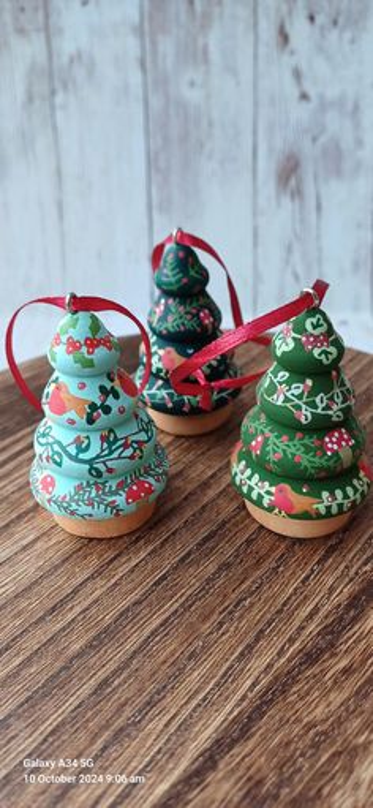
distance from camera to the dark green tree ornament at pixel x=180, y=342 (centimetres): 39
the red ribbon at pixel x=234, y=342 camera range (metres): 0.35
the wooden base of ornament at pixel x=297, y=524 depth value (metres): 0.35
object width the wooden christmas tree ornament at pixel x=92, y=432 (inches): 1
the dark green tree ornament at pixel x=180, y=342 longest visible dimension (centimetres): 5
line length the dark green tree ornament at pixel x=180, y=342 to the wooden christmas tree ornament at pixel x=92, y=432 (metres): 0.06
